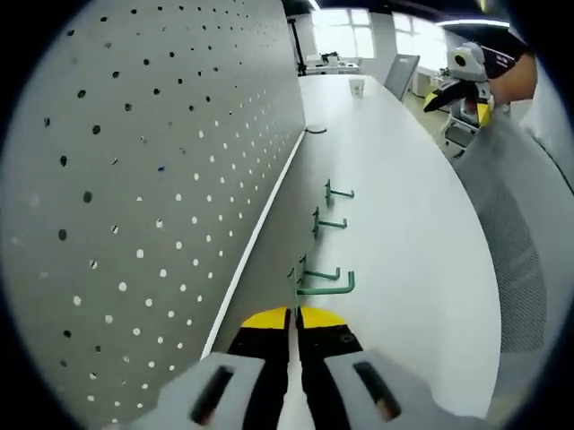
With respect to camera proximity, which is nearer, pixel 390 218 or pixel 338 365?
pixel 338 365

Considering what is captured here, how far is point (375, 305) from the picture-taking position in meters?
0.167

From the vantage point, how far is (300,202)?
0.933 feet

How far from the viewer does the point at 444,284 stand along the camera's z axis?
0.514 ft

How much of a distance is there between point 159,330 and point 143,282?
0.043m

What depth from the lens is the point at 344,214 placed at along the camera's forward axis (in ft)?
0.833

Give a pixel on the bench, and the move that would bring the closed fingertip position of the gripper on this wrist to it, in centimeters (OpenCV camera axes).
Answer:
(404, 223), offset (15.8, -4.5, 10.0)

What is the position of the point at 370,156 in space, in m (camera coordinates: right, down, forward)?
(0.161, -0.126, 0.340)

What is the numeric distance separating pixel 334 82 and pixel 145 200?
134.8cm

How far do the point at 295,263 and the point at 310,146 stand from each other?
0.281m

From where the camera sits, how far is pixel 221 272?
18.5cm

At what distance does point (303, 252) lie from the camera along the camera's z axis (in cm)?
22.6

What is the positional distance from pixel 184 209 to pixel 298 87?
40.6 cm

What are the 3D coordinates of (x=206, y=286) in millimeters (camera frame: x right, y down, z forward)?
(-80, 64, 162)

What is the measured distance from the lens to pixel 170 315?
115 millimetres

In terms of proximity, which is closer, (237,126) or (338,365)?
(338,365)

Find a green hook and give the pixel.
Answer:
(325, 291)

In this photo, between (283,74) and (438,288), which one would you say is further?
(283,74)

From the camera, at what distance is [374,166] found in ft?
1.039
